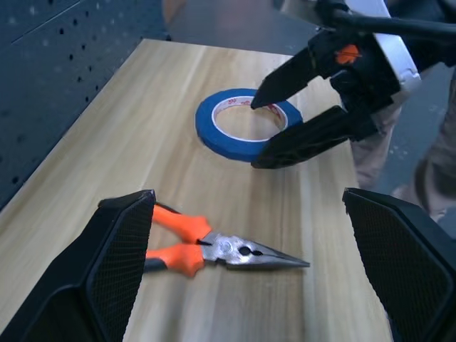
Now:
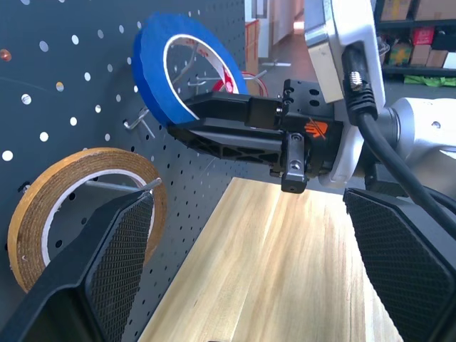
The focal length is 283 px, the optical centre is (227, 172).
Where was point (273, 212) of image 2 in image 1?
[194, 70]
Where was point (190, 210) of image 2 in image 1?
[73, 49]
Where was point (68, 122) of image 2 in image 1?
out of view
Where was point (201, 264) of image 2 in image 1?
[99, 125]
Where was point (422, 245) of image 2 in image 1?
on the gripper
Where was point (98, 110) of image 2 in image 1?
out of view
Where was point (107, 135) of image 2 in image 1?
out of view
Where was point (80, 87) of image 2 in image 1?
out of view
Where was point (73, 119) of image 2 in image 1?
out of view
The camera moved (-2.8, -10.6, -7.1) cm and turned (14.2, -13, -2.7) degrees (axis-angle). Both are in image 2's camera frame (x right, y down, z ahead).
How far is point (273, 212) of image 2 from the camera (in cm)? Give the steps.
Same point in image 1: (194, 70)
Lens distortion: small
Without the rotation = (194, 70) rotated by (-14.2, 13, 2.7) degrees = (262, 144)
Disparity in y = 144 - 212 = -68 px
Pixels from centre = 144 - 172 = -28 px
Depth = (focal length * move down - pixels from centre * move ahead) / disparity = (283 * (-10.6) - (-28) * (-7.1)) / (-68) = (-2999.8 - 198.8) / (-68) = -3198.6 / (-68) = 47.0 cm
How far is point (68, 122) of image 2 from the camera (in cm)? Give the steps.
Same point in image 1: out of view, so can't triangulate
Depth by eye ~ 17.9 cm
